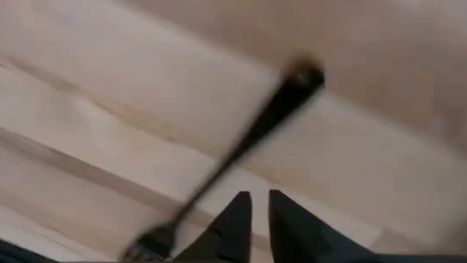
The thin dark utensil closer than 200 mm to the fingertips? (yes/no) Yes
